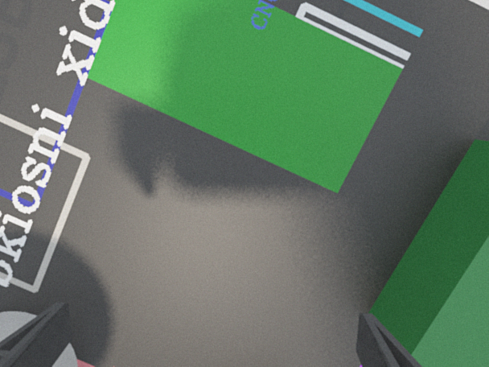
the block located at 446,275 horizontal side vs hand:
right
